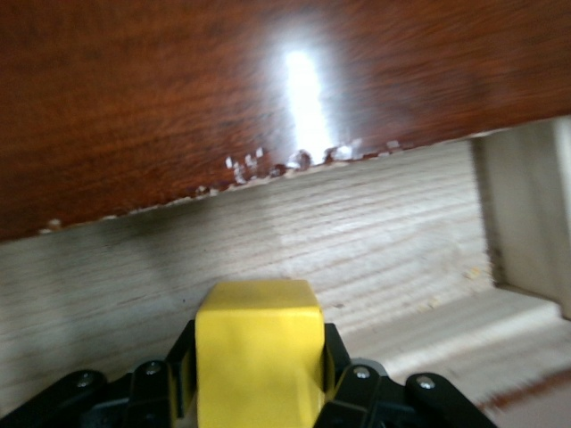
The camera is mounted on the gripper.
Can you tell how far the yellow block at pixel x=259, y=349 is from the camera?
~13.5 cm.
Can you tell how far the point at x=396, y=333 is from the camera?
~20.2 cm.
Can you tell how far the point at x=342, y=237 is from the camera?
~21.0 cm.
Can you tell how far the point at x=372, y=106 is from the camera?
~11.4 cm.
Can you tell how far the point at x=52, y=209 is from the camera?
~9.8 cm.
